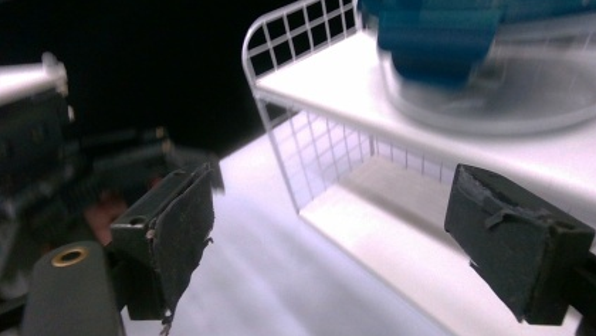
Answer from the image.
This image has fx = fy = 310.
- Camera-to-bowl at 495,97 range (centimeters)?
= 18.1
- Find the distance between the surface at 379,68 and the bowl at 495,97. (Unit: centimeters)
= 10.0
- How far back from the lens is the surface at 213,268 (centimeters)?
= 38.9
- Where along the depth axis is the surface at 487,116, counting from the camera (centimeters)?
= 16.7
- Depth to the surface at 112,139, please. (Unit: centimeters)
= 21.0
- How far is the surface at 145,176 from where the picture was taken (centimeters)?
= 19.5
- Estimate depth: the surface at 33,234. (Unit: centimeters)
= 15.6
